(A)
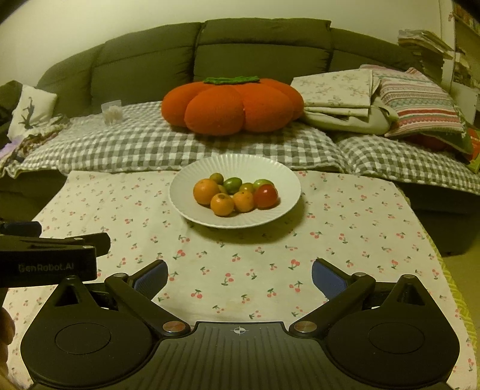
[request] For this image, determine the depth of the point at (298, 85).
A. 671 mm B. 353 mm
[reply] A.
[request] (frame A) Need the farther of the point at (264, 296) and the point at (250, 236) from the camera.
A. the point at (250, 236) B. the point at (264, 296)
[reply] A.
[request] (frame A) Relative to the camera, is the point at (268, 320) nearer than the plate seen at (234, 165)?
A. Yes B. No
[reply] A.
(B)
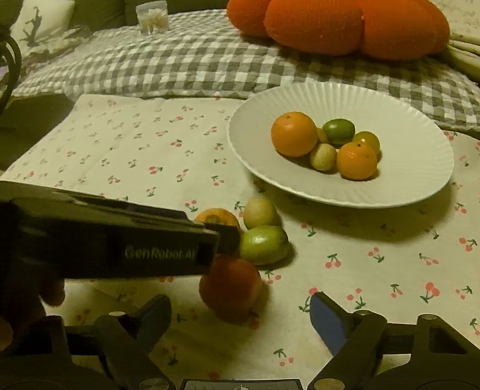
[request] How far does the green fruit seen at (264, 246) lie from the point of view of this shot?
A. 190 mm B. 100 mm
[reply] A.
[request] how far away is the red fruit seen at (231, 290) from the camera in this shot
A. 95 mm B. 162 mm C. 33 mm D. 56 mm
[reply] B.
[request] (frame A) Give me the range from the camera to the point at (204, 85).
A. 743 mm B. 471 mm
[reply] B.
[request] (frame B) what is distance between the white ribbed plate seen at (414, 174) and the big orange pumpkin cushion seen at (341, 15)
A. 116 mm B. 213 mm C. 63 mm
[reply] B.
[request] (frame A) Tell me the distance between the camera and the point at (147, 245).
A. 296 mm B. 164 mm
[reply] A.
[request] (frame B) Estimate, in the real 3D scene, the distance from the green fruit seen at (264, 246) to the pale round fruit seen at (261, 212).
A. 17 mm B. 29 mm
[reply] B.
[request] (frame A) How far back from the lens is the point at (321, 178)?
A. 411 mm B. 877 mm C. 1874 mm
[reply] A.
